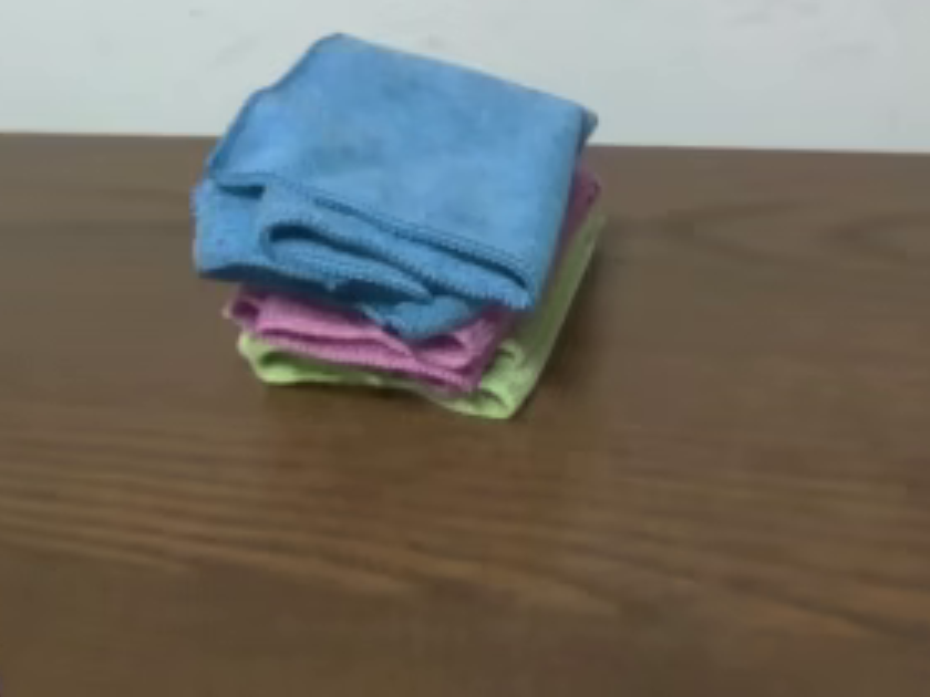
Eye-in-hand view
With the camera turning leftward, would whatever is at the centre of the current view leave the shot earlier or later than the green cloth seen at (x=287, y=366)? Earlier.
If you guide a person facing the camera toward the green cloth seen at (x=287, y=366) by clock directions, with 12 straight ahead, is it closer to 9 o'clock or 3 o'clock? 3 o'clock.
